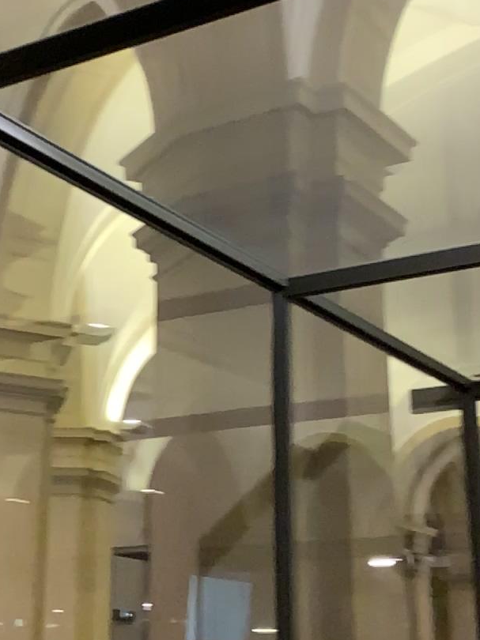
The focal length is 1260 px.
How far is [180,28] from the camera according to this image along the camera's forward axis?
295 cm

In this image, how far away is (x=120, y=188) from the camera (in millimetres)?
4034

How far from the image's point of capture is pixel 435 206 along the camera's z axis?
4.23 meters

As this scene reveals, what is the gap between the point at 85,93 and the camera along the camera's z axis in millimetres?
3598

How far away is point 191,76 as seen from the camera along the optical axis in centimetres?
334

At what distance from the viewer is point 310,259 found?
15.4ft

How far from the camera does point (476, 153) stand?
3.83 metres
